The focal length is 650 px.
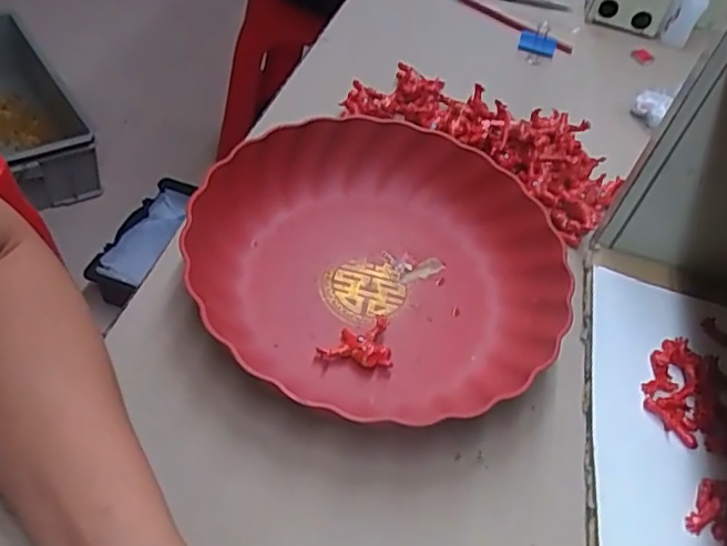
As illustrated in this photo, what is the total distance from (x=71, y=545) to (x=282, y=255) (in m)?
0.25

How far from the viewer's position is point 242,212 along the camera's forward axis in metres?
0.47

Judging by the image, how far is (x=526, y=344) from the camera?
42.6 centimetres

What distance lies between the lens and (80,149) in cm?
156.9

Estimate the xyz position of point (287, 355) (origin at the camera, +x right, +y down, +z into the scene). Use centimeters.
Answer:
(-4.8, 5.2, 41.5)

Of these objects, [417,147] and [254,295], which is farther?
[417,147]

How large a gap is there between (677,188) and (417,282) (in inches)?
7.95

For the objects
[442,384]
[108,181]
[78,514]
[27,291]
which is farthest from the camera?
[108,181]

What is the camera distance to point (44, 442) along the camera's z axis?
11.60 inches

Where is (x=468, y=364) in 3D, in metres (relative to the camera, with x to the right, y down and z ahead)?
(0.069, 0.060, 0.431)

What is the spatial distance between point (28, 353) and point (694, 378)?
15.57 inches

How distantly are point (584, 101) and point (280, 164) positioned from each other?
499 millimetres

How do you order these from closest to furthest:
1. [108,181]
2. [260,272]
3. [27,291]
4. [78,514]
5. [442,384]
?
[78,514], [27,291], [442,384], [260,272], [108,181]

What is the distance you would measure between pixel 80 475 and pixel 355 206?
0.959ft

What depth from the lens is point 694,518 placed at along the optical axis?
365mm

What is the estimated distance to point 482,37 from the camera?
0.82 m

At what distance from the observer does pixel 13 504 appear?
306 mm

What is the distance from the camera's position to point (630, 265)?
1.662ft

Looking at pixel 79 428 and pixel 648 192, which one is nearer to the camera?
pixel 79 428

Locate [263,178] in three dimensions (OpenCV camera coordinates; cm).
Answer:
(-7.5, -7.0, 48.6)

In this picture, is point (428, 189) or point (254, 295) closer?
point (254, 295)

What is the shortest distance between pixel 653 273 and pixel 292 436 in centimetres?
30.8

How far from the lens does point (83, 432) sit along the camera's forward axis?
300 millimetres
